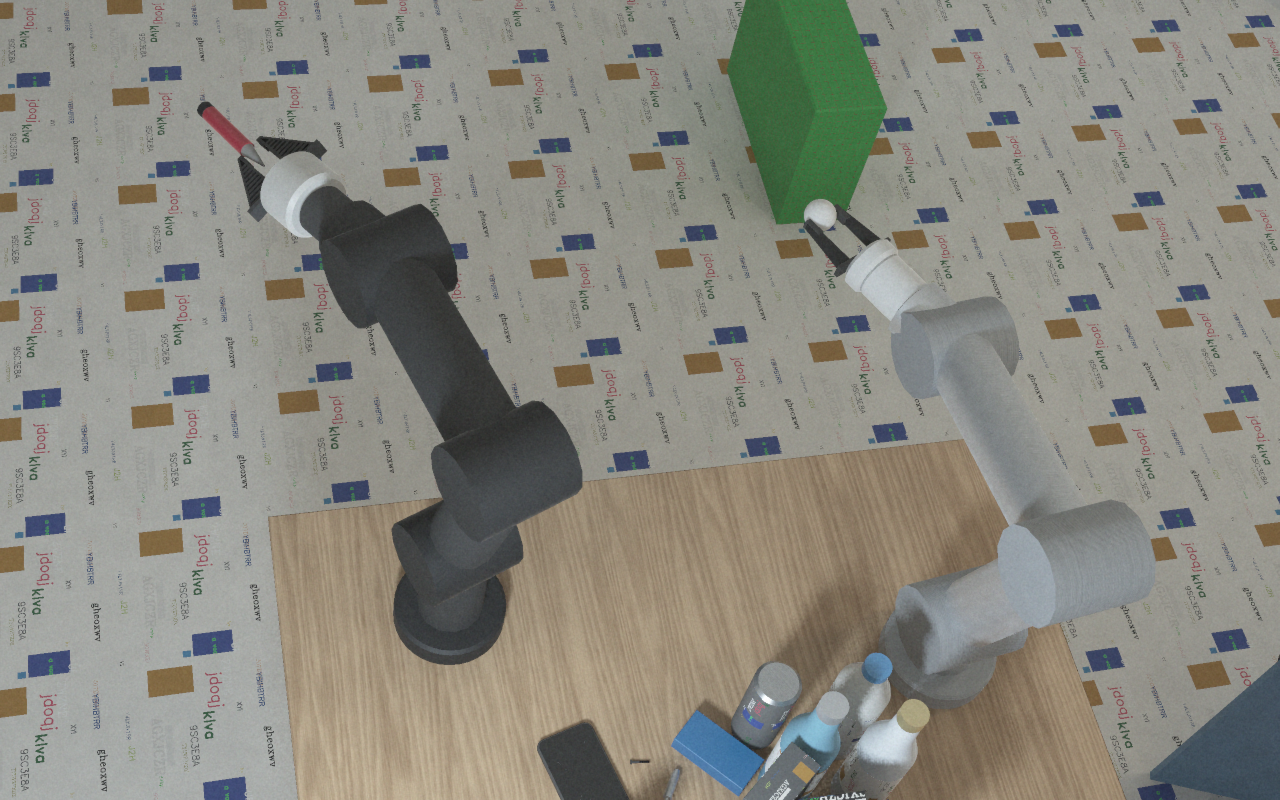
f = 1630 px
Query: please estimate depth for the ball located at [821, 213]
Round it.
Result: 2.0 meters
Query: What's the z-distance of the bottle located at [882, 754] from the camera? Round it.
Result: 1.7 meters
Query: Using depth, how far is the box located at [717, 753] from the ball located at [821, 213]? Round it.
Result: 0.7 meters
Query: The marker located at [228, 132] and the bottle located at [882, 754]: distance? Round it.
Result: 1.0 meters
Query: How much distance separates the camera from the marker located at [228, 132]? Round it.
Result: 1.8 meters
Query: Any idea how far the surface at [1037, 605] is from the surface at [743, 707]? Round it.
Result: 0.4 meters
Query: From where this photo was taken, how far away is the surface at [743, 707]? Round it.
Result: 1.8 meters
